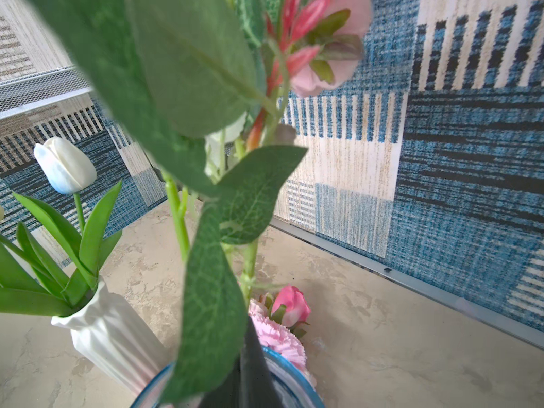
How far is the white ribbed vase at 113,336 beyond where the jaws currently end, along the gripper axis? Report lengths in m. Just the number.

0.093

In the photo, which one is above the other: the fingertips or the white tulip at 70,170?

The white tulip at 70,170.

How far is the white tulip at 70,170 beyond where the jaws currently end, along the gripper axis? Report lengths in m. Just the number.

0.113

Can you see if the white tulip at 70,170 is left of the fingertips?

Yep.

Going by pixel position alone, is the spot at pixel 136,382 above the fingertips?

Nope.

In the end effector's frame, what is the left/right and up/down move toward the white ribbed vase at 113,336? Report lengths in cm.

left: 13.5, down: 13.8

